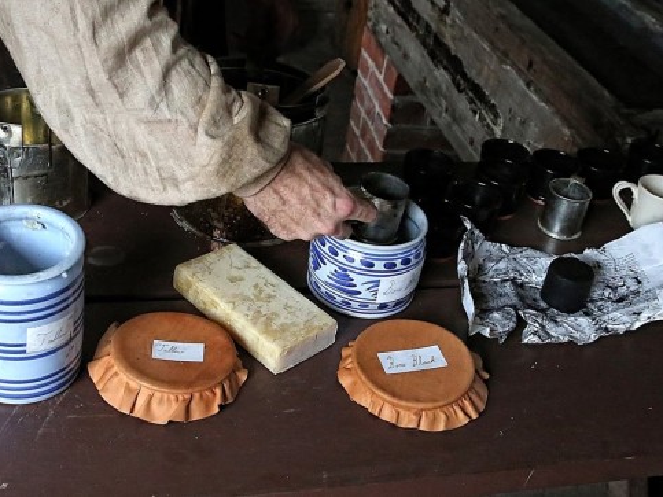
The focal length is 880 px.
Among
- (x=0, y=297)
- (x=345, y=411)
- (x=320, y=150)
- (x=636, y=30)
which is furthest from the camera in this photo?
(x=636, y=30)

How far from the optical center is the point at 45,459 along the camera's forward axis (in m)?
0.73

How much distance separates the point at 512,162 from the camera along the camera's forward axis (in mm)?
1199

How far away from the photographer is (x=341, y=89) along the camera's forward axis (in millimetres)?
3590

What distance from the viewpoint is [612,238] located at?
1.16m

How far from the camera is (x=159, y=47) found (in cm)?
75

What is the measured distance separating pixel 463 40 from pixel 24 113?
1.16 meters

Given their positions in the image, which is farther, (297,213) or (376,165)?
(376,165)

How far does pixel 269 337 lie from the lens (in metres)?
0.85

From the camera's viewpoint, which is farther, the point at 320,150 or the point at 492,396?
the point at 320,150

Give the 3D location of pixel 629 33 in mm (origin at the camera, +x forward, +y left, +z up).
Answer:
(1922, -652, 470)

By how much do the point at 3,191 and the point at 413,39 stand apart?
146 centimetres

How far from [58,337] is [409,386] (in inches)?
12.8

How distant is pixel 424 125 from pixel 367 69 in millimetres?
308

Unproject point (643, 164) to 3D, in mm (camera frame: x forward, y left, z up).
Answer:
(1268, -450, 122)

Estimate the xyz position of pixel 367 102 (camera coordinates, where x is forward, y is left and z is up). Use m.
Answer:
(2.72, -0.11, 0.45)

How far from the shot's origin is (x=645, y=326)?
1.01 m

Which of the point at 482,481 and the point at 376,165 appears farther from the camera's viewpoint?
the point at 376,165

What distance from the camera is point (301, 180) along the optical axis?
2.77 feet

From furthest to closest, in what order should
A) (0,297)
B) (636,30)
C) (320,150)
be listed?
(636,30)
(320,150)
(0,297)

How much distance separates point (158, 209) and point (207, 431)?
385 mm

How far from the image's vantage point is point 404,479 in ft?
2.53

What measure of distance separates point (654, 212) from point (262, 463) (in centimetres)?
67
